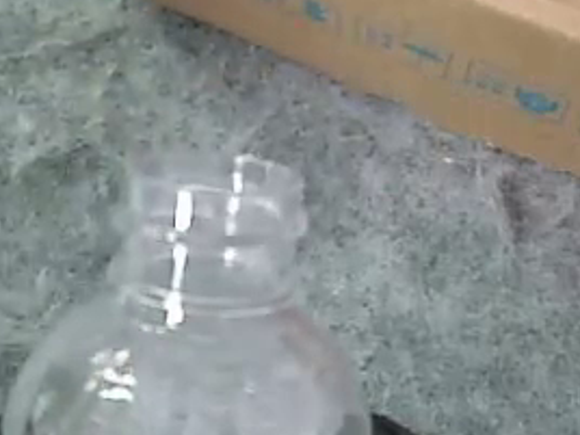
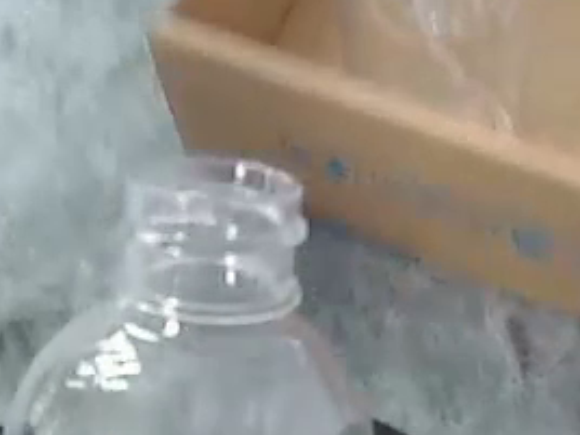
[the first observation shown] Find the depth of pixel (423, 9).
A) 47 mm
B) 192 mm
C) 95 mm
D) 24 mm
B
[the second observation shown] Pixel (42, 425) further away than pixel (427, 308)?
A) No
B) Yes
A
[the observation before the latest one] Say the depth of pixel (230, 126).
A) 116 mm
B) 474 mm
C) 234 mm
C
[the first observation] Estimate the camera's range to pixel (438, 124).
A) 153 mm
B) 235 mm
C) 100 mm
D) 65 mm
B
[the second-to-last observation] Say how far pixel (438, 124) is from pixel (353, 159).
22 mm.
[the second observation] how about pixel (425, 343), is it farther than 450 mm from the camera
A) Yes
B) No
B
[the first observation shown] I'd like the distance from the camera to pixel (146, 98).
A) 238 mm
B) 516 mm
A
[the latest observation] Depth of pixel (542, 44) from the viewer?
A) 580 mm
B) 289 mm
B
